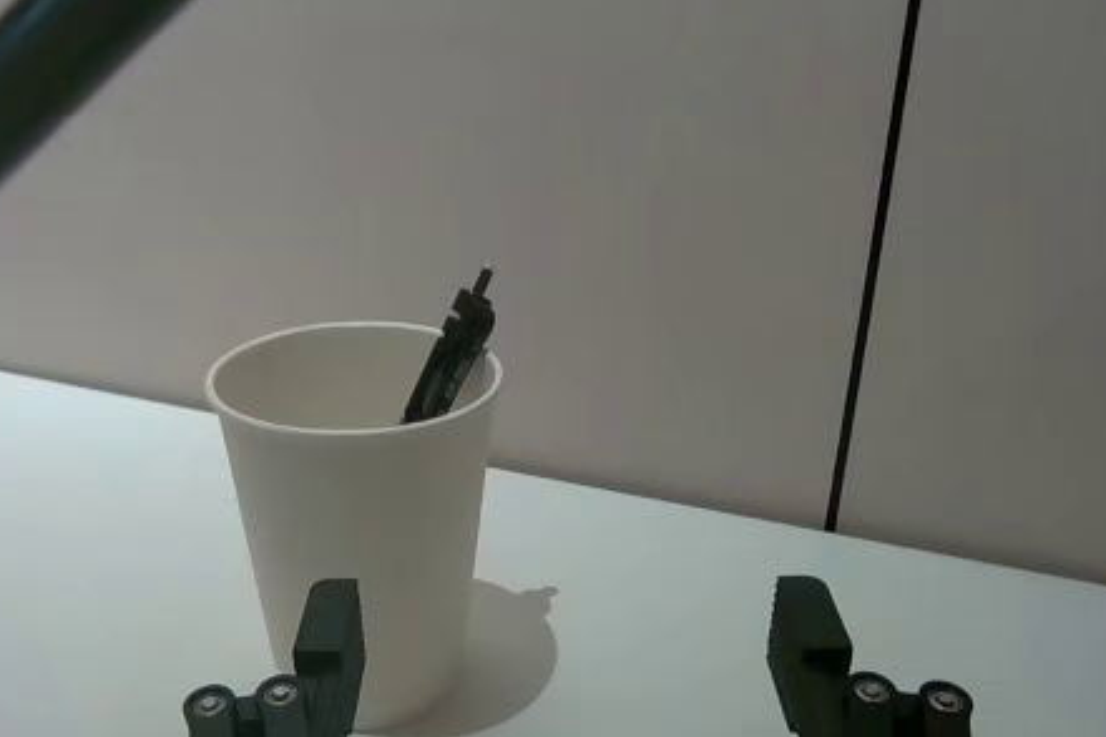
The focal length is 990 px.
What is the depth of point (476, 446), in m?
0.289
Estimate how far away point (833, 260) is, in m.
0.397
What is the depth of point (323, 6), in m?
0.431
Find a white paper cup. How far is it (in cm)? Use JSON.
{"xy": [363, 496], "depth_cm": 27.0}
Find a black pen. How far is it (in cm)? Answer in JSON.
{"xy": [468, 323], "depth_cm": 31.2}
